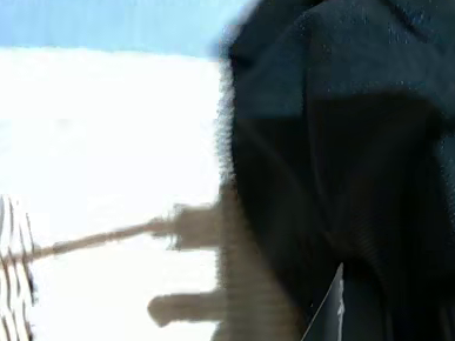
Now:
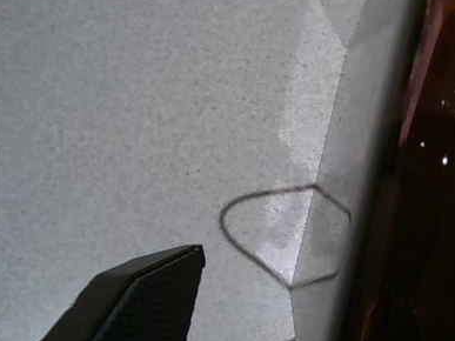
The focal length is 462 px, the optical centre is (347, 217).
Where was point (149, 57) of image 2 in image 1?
out of view
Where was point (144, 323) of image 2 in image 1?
on the gripper
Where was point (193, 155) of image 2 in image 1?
out of view
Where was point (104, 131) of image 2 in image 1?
out of view
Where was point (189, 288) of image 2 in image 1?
on the gripper
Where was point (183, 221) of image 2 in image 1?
out of view
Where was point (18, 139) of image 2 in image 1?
out of view
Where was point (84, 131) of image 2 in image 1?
out of view
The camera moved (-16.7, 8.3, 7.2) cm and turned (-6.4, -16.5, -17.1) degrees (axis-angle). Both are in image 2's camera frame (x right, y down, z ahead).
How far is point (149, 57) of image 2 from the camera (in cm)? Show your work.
Same point in image 1: out of view, so can't triangulate
Depth by eye ≈ 49.3 cm
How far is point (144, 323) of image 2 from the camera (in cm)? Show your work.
Same point in image 1: it moves with the camera, so can't triangulate
Depth by eye ≈ 8.3 cm
